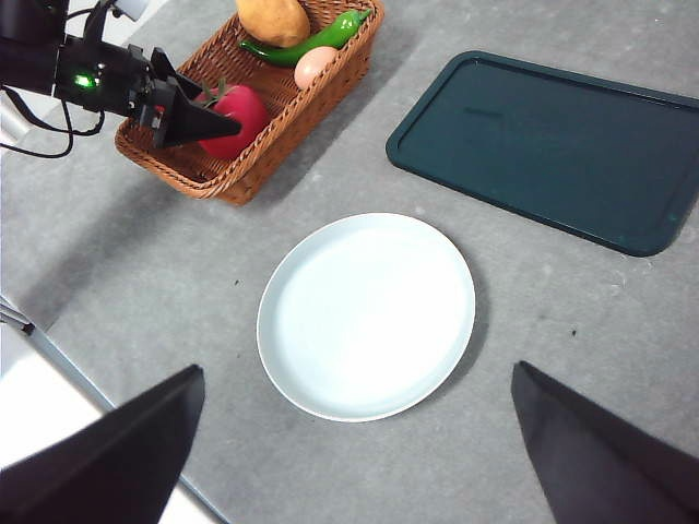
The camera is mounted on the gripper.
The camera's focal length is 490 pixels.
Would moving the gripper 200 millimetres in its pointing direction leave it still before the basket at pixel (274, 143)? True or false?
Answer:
true
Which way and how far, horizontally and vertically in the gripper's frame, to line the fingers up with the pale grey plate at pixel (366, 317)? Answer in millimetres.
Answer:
right by 7 millimetres / down by 122 millimetres
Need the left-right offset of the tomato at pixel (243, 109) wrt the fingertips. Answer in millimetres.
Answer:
left by 117 millimetres
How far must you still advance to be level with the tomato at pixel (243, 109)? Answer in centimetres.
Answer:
~41.9 centimetres
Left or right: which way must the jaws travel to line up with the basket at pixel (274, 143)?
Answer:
left
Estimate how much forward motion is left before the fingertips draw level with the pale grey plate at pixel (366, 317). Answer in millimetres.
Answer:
~263 millimetres
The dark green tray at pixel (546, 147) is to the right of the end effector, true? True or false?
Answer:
true
